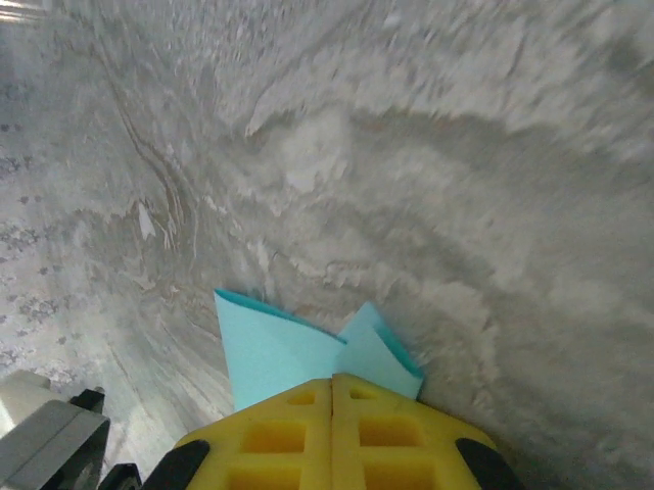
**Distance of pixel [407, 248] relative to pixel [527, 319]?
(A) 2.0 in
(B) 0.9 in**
(B)

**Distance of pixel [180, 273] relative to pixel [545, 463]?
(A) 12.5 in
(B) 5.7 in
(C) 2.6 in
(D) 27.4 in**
(B)

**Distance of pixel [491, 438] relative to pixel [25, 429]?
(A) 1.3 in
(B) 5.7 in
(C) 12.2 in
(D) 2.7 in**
(B)

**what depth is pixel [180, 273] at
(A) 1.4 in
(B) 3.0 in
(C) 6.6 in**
(C)

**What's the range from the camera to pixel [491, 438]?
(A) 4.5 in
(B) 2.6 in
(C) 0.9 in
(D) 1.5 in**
(B)

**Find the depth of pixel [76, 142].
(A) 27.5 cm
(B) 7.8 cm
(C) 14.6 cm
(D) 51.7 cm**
(A)

